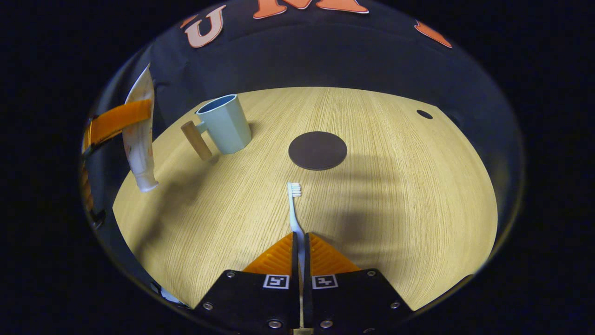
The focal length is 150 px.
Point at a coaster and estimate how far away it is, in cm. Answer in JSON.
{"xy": [317, 150], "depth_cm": 20.6}
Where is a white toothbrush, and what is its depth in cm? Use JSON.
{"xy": [294, 210], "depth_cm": 15.3}
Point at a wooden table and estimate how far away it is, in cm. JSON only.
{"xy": [395, 195], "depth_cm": 14.5}
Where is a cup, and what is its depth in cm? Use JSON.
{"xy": [224, 123], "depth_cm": 18.3}
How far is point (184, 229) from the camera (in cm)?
14.3
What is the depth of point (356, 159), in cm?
18.8
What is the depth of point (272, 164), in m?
0.20
